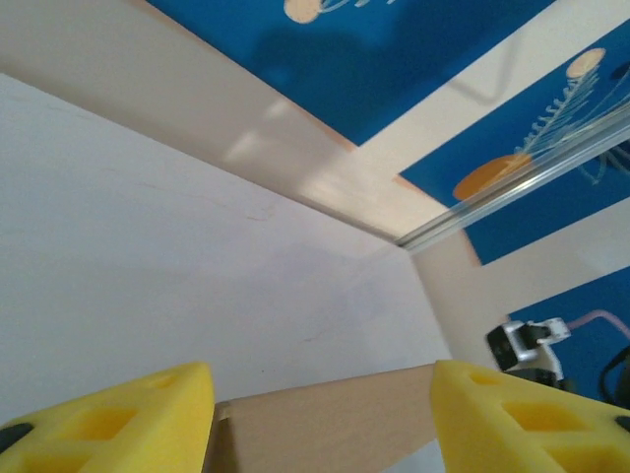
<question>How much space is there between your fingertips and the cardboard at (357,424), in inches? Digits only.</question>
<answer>5.7</answer>
